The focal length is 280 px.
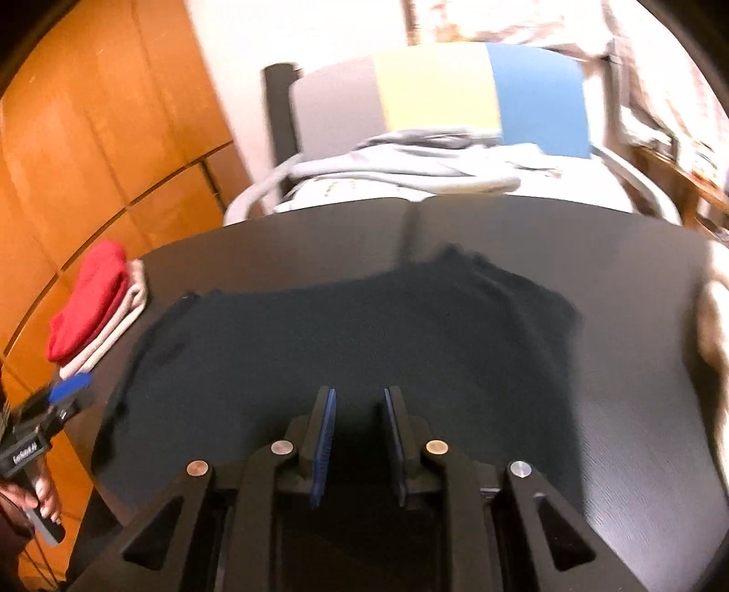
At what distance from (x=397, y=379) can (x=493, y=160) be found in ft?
2.354

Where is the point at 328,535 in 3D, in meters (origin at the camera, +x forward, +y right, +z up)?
(0.117, -0.016, -0.115)

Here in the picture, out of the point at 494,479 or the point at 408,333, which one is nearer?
the point at 494,479

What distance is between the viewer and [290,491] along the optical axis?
0.066 meters

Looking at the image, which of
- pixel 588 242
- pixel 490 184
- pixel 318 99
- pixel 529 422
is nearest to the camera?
pixel 529 422

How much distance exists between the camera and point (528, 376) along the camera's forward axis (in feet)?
0.508

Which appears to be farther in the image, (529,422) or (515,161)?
(515,161)

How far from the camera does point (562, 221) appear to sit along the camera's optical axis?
27.9cm

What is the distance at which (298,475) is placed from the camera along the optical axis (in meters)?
0.073

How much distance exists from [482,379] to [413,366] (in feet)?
0.147

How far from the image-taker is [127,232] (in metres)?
0.772

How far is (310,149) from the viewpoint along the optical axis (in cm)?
97.2

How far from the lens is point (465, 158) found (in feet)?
2.061

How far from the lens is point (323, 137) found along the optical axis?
3.154ft

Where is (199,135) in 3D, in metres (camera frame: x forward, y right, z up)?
(0.963, -0.755, 0.874)

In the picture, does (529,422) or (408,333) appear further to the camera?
(408,333)

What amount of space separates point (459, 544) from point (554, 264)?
0.915 ft

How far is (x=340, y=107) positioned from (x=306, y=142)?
0.218m

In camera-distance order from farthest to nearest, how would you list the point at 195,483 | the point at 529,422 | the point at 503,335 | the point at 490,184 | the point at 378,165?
the point at 378,165, the point at 490,184, the point at 503,335, the point at 529,422, the point at 195,483

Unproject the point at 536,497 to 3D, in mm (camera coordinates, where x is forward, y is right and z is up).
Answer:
(54, 49, -49)

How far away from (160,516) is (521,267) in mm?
305

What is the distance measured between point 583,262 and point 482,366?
19.6 centimetres

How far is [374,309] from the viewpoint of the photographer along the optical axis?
0.217 metres
